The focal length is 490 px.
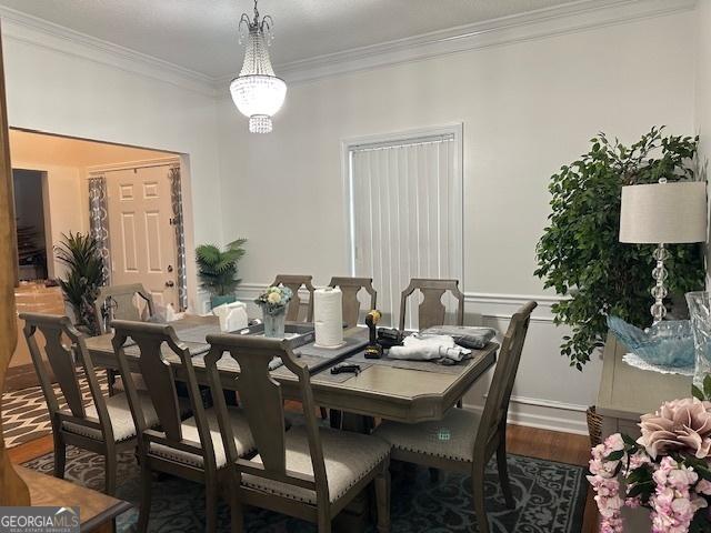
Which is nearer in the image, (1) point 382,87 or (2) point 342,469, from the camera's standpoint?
(2) point 342,469

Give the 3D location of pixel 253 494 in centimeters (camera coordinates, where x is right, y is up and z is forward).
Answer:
(-41, -91, 196)

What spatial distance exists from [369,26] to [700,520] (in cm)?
345

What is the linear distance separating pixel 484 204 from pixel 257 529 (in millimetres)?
2572

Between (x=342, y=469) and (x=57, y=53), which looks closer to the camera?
(x=342, y=469)

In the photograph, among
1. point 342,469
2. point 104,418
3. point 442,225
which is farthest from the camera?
point 442,225

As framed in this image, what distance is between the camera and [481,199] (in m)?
3.64

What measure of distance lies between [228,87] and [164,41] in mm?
959

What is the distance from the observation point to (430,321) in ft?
11.2

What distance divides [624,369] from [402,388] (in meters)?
0.84

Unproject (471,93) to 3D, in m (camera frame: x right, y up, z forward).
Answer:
(0.86, 1.28, 3.63)

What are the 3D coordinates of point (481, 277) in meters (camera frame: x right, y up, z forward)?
(0.95, -0.08, 3.70)

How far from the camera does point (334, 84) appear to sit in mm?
4172

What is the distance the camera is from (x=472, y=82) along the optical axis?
3619mm

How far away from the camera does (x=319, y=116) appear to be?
14.0ft

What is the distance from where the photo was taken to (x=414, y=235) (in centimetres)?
394

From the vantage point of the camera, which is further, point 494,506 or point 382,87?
point 382,87

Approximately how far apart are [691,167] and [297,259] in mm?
3031

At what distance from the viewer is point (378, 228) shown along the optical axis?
4102mm

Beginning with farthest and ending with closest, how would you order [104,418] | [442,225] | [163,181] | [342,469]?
1. [163,181]
2. [442,225]
3. [104,418]
4. [342,469]

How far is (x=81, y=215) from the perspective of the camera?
6.00 meters

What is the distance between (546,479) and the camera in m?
2.75

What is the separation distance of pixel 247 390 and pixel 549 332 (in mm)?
2443
